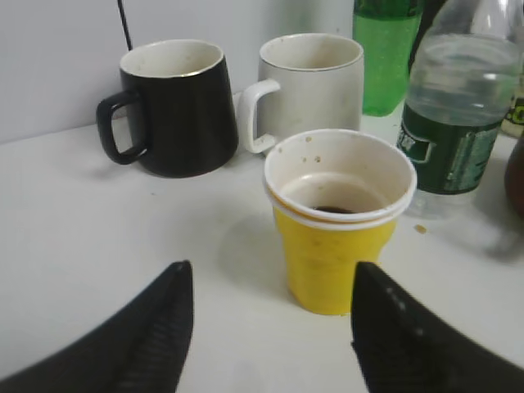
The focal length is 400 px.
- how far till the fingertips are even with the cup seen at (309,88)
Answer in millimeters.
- About 196 mm.
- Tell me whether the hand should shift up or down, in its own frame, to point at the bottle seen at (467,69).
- Up.
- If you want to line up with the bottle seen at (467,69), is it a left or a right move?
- Right.
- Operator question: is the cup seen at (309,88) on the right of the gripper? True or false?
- True.
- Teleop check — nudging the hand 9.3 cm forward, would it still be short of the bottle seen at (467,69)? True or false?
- True.
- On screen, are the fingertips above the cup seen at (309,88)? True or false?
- False.
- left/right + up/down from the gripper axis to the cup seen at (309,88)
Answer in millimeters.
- 30 mm to the right, then 35 mm up.
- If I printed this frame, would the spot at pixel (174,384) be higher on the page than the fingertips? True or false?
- False.
